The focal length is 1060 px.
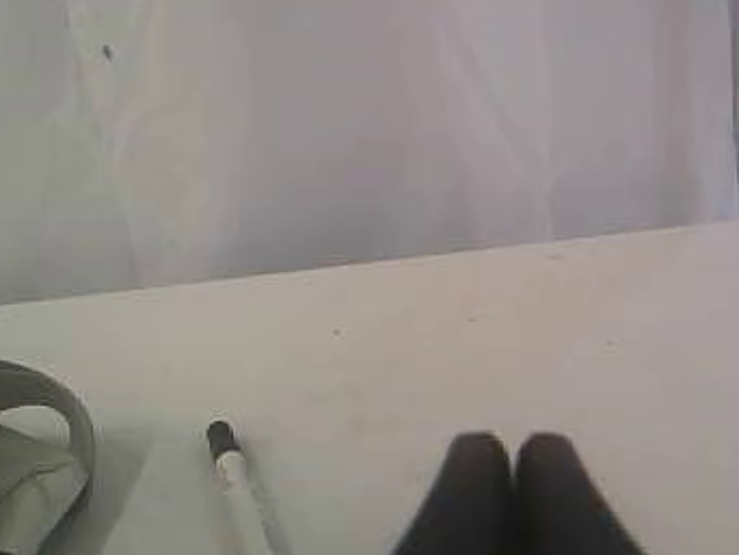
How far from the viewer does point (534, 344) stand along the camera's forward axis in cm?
64.4

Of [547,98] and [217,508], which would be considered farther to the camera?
[547,98]

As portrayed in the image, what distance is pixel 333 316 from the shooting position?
72.0cm

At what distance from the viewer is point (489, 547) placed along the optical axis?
9.2 cm

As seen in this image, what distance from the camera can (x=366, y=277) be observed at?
77.9cm

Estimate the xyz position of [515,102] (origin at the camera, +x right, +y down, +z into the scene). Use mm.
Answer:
(104, -126, 757)

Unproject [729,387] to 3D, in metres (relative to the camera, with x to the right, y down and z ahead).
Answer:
(0.197, 0.061, 0.570)

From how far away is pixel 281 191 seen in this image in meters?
0.790

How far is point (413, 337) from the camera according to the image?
2.211 feet

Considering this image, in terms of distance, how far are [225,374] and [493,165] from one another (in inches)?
10.08

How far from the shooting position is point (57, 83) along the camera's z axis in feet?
2.497

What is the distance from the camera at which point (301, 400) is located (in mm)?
614

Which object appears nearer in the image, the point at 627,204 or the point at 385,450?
the point at 385,450

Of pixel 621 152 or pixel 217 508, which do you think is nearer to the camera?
pixel 217 508

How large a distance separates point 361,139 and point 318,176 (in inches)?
1.67

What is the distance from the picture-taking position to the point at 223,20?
737 millimetres

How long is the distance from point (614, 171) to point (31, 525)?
1.538 feet

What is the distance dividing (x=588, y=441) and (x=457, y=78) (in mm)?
313

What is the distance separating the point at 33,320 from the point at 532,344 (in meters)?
0.354

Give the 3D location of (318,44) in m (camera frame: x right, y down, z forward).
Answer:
(-0.035, -0.161, 0.742)

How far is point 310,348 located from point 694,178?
0.321m
